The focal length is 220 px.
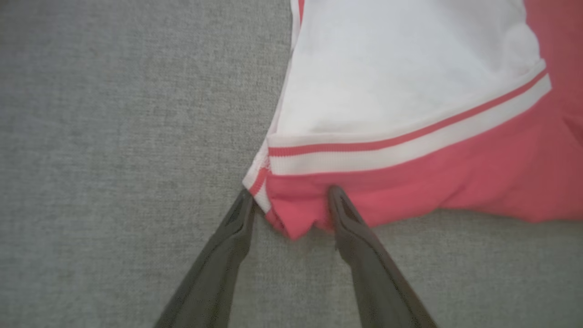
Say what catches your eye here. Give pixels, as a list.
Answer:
- striped sleeve band (410, 150)

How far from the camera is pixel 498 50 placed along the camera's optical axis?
0.118 metres

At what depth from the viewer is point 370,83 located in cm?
10.9

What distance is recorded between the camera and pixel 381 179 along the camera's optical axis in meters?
0.100

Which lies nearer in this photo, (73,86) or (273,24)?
(73,86)

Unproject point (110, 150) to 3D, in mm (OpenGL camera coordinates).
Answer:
(-74, 9, -89)

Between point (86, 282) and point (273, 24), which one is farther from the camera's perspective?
point (273, 24)

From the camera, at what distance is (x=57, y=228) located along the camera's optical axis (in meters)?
0.081

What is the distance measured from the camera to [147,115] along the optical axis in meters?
0.093

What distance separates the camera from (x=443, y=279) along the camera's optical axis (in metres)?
0.113

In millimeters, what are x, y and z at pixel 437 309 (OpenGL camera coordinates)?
(76, -70, -111)

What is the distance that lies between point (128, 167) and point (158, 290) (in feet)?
0.166

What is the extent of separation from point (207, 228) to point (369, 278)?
64mm

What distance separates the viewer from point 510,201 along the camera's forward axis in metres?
0.104

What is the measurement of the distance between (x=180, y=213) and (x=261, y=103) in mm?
60

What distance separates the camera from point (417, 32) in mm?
116

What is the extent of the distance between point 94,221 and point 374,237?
10.6cm
